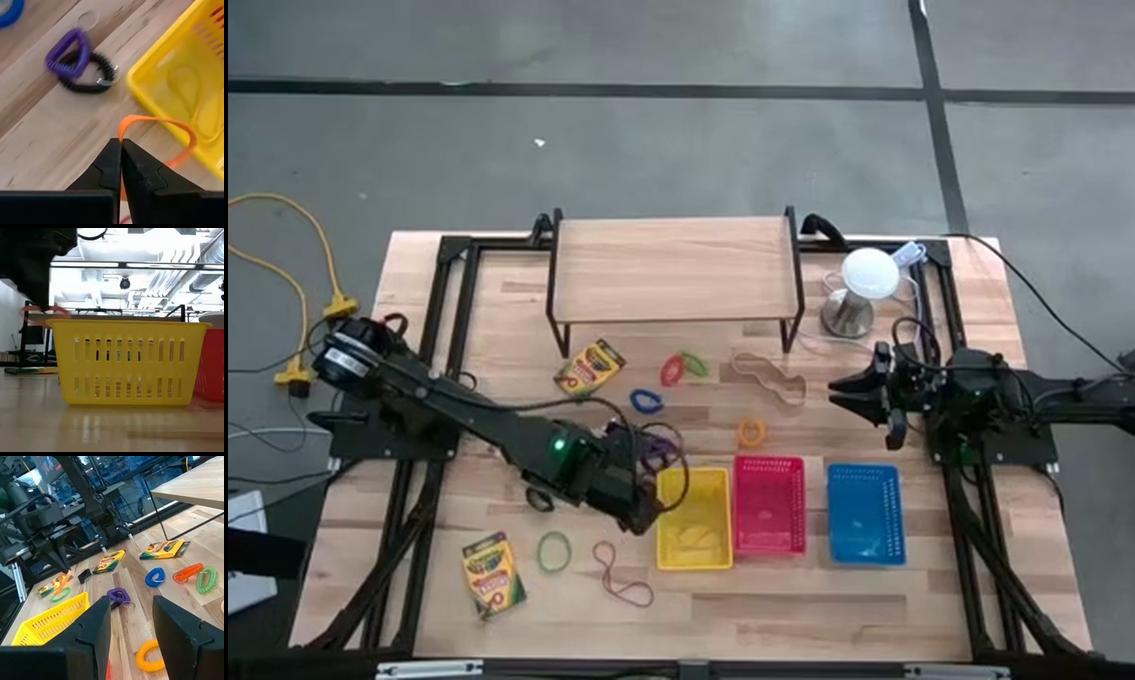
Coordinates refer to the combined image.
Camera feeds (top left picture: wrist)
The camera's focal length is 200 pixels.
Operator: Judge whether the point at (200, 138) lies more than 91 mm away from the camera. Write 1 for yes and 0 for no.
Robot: 1
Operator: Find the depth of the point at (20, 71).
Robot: Approximately 190 mm
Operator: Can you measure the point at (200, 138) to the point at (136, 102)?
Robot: Approximately 78 mm
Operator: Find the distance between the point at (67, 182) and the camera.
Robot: Approximately 197 mm
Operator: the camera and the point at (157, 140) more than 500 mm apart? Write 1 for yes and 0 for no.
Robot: 0
